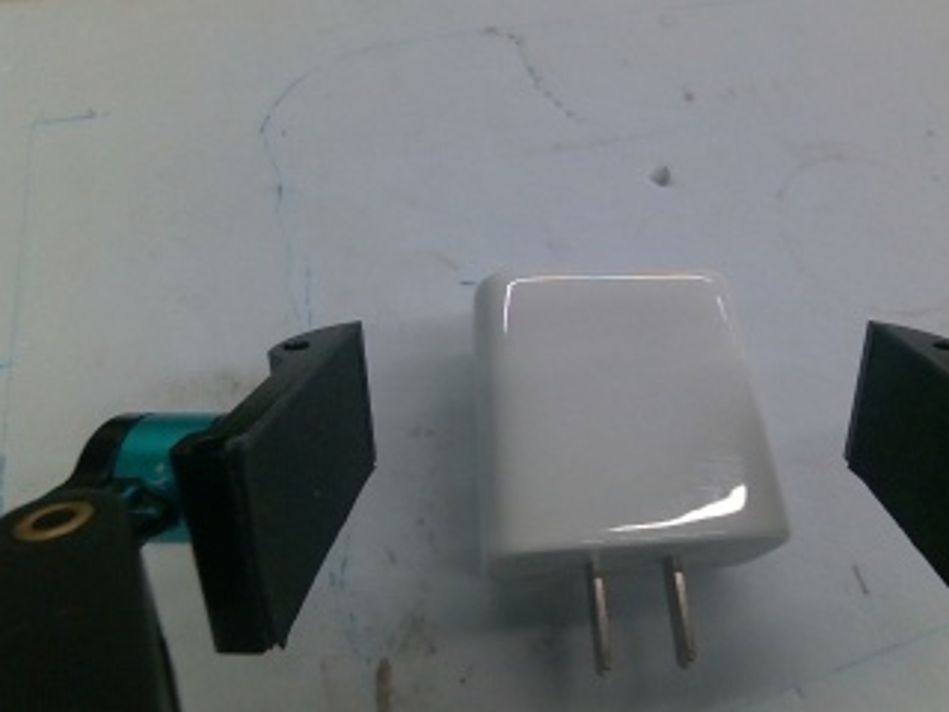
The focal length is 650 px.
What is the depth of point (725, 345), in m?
0.110
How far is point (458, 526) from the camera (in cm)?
11.6
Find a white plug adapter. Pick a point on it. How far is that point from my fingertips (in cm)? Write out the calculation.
Where the fingertips would meet: pixel (609, 398), depth ≈ 11.4 cm
White plug adapter: pixel (627, 464), depth ≈ 9.8 cm
Forward = object depth - fingertip depth = 9.8 - 11.4 = -1.6 cm
Right of the fingertips ≈ 0.1 cm
Down from the fingertips ≈ 0.9 cm
Straight-line distance = sqrt(forward^2 + right^2 + down^2) = sqrt((-1.6)^2 + 0.1^2 + 0.9^2) = 1.8 cm
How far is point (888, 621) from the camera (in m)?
0.116
